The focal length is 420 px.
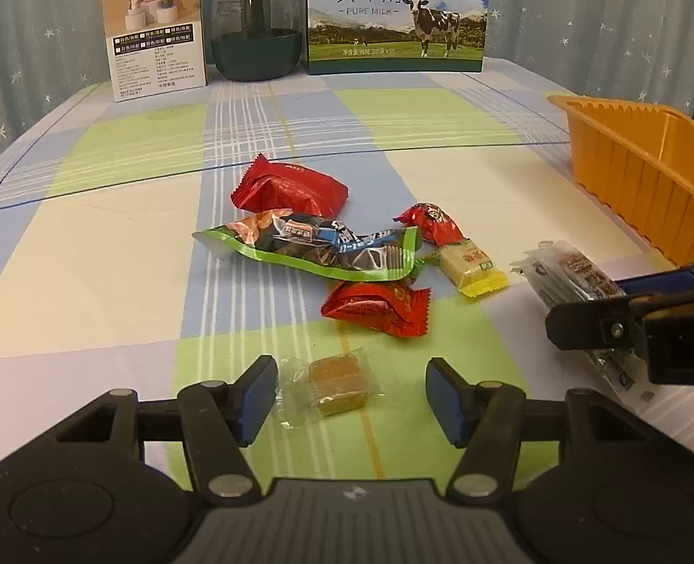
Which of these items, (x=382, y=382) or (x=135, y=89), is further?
(x=135, y=89)

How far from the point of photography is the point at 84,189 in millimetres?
290

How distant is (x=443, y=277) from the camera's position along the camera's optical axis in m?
0.22

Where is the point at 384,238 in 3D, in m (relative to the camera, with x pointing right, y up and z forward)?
(0.017, 0.020, 0.191)

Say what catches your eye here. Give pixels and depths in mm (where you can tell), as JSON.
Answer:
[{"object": "small printed box", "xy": [157, 30], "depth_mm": 427}, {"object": "yellow candy", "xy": [471, 266], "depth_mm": 208}, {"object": "dark jar", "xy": [258, 24], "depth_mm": 459}, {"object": "green bag", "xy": [309, 246], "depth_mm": 199}, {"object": "clear wrapper", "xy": [339, 386]}, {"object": "milk carton box", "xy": [398, 8], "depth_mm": 483}]

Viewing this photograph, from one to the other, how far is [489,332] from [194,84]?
49.4cm

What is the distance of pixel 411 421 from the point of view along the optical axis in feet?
0.51

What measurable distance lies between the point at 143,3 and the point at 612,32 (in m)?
1.06

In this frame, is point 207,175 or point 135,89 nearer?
point 207,175

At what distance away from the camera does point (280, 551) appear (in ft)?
0.16

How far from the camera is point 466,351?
182 millimetres

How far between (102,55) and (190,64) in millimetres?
307

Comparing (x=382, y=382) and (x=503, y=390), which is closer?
(x=503, y=390)

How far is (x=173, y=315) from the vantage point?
0.642 ft

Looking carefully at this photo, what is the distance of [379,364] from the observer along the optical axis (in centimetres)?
17.7

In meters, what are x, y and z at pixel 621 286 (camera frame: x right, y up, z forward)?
(0.125, -0.003, 0.161)

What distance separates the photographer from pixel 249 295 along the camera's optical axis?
20.8 cm

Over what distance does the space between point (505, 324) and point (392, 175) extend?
0.508 ft
